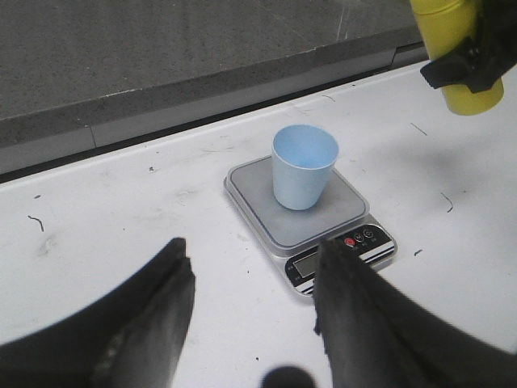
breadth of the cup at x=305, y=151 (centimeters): 6.5
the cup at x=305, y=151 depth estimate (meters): 0.478
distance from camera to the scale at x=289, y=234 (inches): 17.8
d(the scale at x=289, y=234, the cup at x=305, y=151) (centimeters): 10.2
